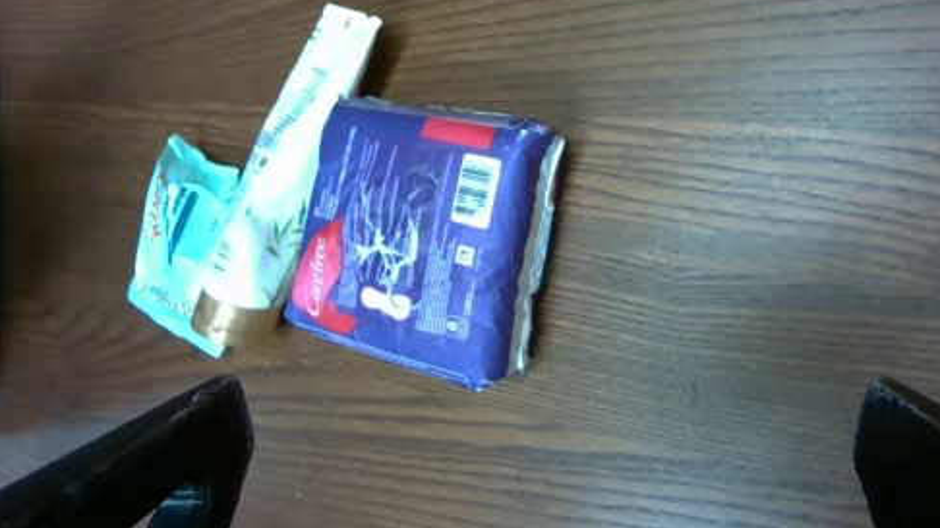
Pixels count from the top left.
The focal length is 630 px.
Query: Trimming the picture from its right side, which would disappear sooner: the teal packet at pixel (192, 182) or the purple pack?
Result: The purple pack
Query: In a left-right flipped copy of this picture, which side would the purple pack be on relative to the teal packet at pixel (192, 182), right or left?
Result: Left
